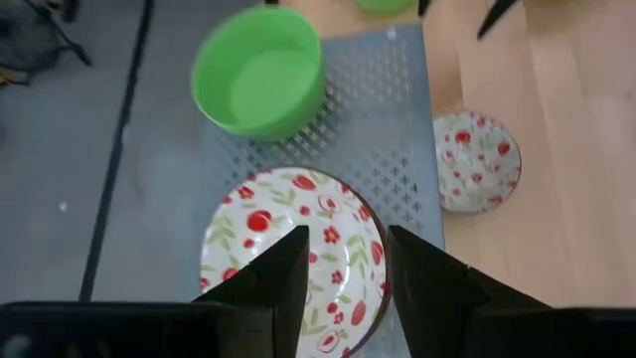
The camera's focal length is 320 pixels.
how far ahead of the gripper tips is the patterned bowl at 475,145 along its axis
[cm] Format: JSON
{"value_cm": 29.6}

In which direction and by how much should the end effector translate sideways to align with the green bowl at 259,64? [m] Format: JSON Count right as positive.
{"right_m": -0.073}

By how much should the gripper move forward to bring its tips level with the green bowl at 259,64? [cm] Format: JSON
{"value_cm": 24.9}

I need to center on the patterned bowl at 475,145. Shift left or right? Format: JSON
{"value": "right"}

